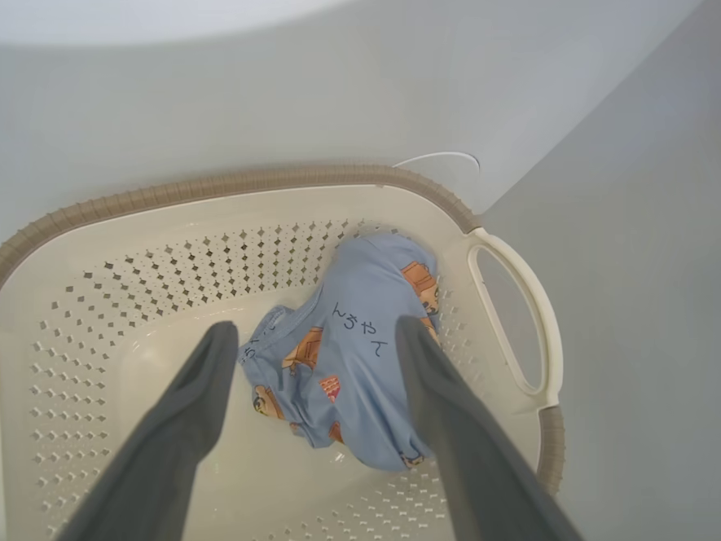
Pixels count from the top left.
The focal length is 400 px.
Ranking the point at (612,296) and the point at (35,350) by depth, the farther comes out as the point at (612,296).
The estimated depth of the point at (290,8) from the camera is 164 mm.
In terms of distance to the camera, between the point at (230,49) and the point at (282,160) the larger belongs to the point at (282,160).
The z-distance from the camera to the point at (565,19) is 214 mm.
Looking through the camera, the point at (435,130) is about 280 mm away.
